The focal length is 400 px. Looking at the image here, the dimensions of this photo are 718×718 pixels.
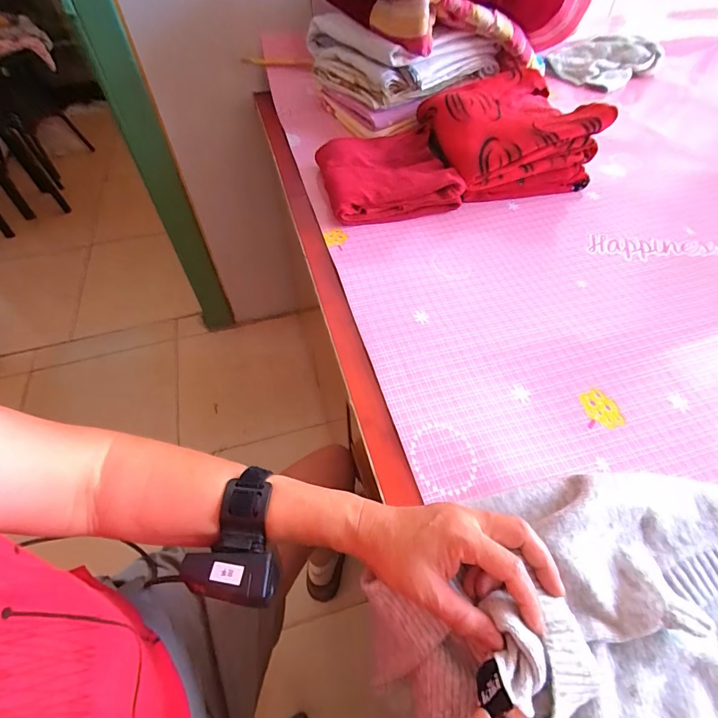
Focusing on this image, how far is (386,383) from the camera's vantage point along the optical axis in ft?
1.468

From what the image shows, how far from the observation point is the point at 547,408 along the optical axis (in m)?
0.431

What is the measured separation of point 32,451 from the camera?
0.271m

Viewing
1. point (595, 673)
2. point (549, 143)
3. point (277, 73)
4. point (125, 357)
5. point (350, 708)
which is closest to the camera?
point (595, 673)

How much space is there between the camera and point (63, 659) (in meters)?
0.232

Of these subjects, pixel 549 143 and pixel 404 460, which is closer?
pixel 404 460

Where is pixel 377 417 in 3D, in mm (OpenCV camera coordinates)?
(19, 61, 420)

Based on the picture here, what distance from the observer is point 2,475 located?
24.8 cm

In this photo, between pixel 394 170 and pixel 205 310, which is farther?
pixel 205 310

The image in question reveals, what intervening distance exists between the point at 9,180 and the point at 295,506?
251.3 centimetres

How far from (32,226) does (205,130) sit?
4.715 ft

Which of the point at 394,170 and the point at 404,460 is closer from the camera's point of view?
the point at 404,460

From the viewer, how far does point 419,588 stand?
28.3 centimetres

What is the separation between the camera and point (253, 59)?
3.095 feet

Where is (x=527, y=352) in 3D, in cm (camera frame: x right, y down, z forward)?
(19.8, -0.8, 47.3)

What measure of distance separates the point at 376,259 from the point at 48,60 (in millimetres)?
2533

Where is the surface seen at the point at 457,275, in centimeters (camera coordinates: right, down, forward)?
(13.8, -11.7, 56.1)

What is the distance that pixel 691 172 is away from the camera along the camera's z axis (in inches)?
26.11

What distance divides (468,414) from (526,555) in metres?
0.154

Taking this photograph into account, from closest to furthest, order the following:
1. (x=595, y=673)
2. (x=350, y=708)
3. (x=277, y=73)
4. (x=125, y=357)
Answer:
1. (x=595, y=673)
2. (x=350, y=708)
3. (x=277, y=73)
4. (x=125, y=357)

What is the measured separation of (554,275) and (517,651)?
45.6 centimetres

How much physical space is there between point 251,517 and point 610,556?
282 millimetres

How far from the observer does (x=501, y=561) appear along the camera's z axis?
27.3cm
